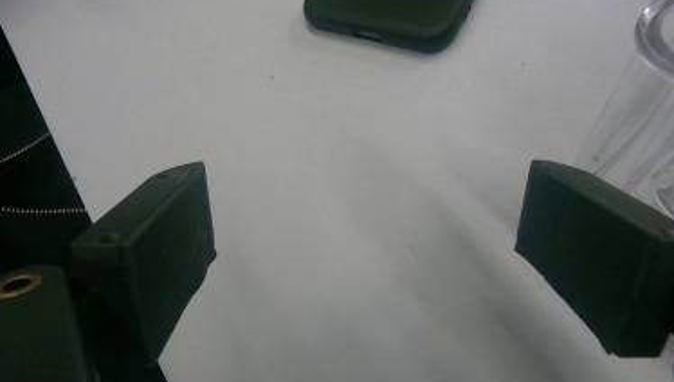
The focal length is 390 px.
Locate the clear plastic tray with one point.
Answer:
[669,90]

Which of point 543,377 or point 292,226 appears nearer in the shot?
point 543,377

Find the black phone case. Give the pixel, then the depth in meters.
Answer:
(393, 2), 0.174 meters

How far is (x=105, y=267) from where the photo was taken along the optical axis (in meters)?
0.07

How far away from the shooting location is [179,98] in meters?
0.21

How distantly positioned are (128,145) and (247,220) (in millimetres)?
89

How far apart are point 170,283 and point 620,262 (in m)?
0.09

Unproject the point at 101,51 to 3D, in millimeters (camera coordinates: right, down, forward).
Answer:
(-146, -87, 242)

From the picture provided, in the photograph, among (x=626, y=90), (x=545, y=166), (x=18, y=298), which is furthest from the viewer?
(x=626, y=90)

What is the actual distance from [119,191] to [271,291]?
0.10 m

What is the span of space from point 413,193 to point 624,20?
106 mm

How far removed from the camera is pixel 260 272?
0.509 ft

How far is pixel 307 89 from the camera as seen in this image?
18.3 cm

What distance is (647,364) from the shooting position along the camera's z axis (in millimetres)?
110

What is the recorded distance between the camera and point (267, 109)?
0.18 meters

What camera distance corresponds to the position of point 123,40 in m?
0.24

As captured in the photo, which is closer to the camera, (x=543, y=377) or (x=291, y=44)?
(x=543, y=377)

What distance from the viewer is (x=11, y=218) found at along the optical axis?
0.25m

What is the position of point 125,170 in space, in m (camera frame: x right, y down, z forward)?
(-0.107, -0.011, 0.198)
